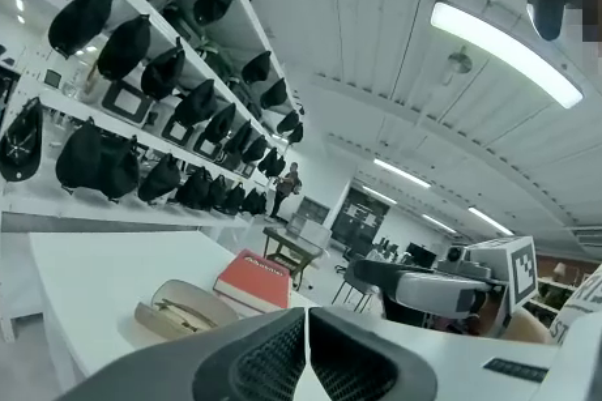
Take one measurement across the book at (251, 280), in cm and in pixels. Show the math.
Physical size ≈ 17.6 cm
Edge pixels: (224, 268), (289, 298)
Size in the image = sqrt((289 - 224)^2 + (298 - 268)^2) = 72 px
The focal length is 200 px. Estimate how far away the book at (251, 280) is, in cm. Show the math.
Distance from the camera = focal length * physical size / size in the image = 200 * 17.6 / 72 = 48.9 cm
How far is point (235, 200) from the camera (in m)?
1.460
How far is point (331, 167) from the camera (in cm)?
435.2
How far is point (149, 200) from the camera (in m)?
0.820
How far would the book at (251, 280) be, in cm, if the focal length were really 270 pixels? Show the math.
Distance from the camera = focal length * physical size / size in the image = 270 * 17.6 / 72 = 66.0 cm
